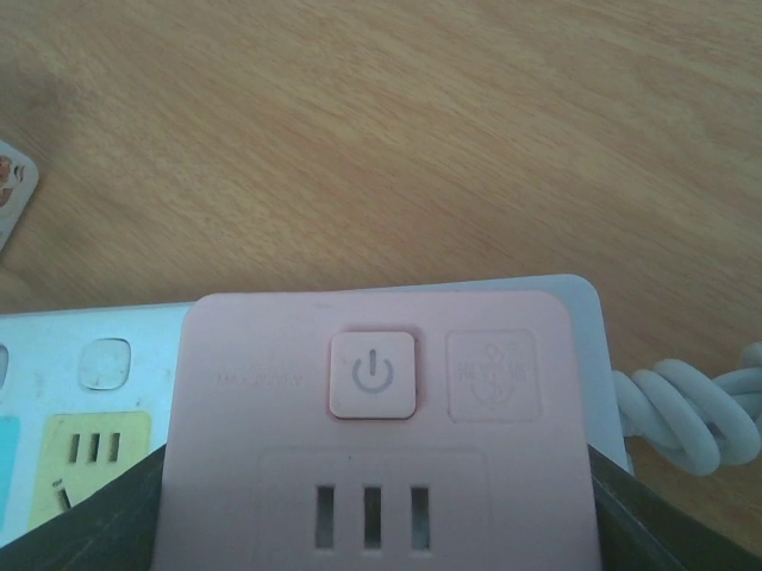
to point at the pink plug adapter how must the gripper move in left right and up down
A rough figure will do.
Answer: Left: 3 millimeters, then up: 26 millimeters
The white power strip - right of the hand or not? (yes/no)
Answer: No
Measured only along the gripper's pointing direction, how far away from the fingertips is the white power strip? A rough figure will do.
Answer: ~40 millimeters
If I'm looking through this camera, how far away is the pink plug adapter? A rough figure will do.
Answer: ~64 millimeters
